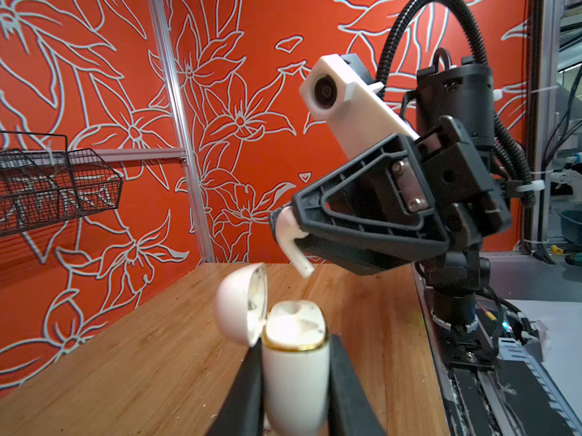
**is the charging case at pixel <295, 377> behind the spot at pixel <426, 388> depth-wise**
nope

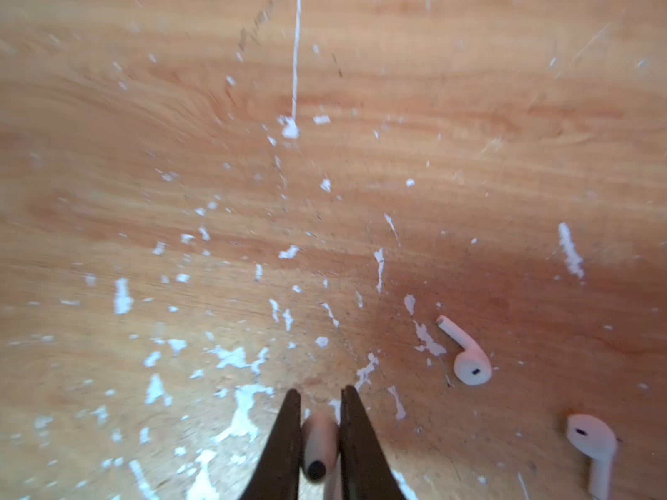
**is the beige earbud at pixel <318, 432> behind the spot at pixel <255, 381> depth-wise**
nope

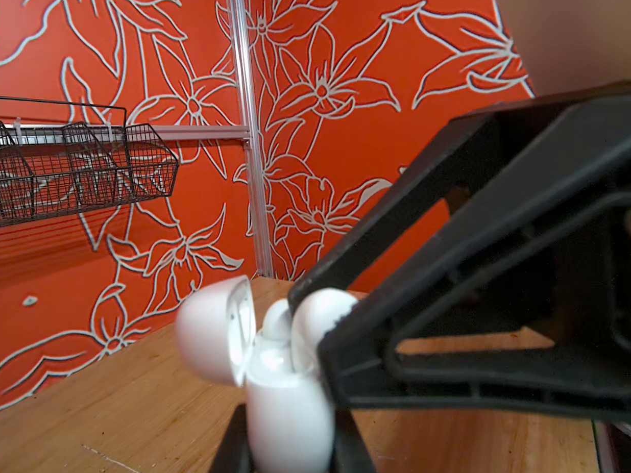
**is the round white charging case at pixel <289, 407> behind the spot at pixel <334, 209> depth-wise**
nope

